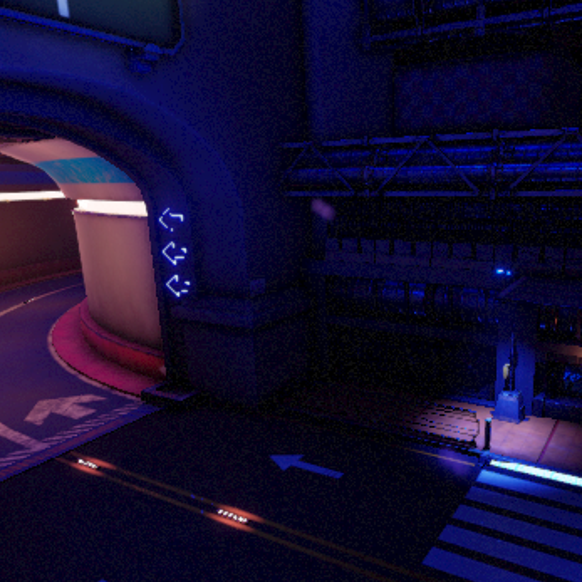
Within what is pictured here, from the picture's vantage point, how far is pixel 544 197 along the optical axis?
1814cm

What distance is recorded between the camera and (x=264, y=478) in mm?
17438

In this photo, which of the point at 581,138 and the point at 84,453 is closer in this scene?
the point at 581,138

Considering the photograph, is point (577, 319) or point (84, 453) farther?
point (84, 453)

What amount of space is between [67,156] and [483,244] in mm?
18593

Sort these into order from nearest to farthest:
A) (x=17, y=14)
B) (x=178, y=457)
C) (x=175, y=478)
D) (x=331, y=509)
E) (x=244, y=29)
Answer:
(x=17, y=14)
(x=331, y=509)
(x=175, y=478)
(x=178, y=457)
(x=244, y=29)

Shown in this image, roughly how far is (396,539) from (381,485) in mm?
2627

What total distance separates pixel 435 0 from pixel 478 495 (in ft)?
62.0

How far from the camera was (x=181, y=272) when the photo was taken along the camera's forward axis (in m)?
24.3

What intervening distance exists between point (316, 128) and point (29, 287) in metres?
39.9

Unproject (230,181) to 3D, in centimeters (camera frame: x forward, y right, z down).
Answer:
(2121, -211, -407)

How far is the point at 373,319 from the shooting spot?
23.5 m

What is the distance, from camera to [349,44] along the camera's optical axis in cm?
2363

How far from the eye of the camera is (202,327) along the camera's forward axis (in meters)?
23.7

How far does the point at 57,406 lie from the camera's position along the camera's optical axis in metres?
25.0

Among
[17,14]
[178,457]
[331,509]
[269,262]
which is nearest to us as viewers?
[17,14]

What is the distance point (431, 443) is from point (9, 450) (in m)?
15.3

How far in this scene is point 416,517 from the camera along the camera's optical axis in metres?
14.6

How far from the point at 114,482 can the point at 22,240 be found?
46.6 metres

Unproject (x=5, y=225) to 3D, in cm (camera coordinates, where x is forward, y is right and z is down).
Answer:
(5677, -2645, -600)

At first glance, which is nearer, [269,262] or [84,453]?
[84,453]

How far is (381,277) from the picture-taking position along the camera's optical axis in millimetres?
22604

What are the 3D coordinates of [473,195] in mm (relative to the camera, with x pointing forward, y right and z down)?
(18042, 6398, -3308)
